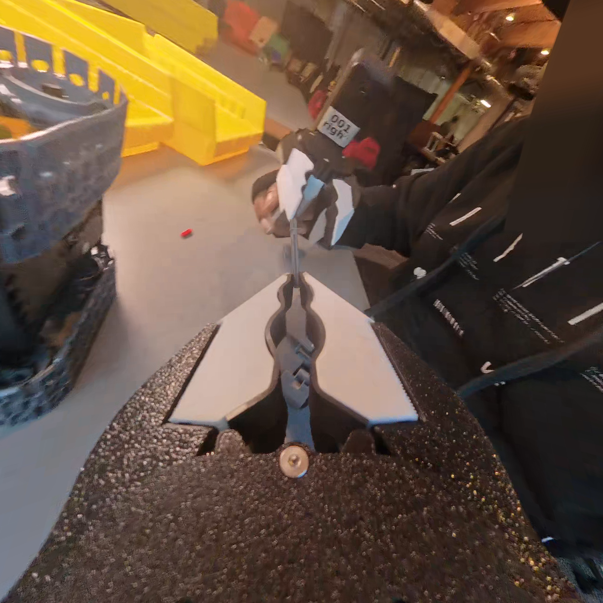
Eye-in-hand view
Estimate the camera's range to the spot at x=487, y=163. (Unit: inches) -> 13.3 inches
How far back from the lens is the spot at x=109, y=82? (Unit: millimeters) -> 130 millimeters
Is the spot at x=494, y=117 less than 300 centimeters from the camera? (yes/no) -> no
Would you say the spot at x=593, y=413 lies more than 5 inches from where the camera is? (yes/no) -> yes
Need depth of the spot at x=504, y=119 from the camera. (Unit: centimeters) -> 462.6 centimeters
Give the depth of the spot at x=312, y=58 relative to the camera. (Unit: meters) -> 3.739 meters
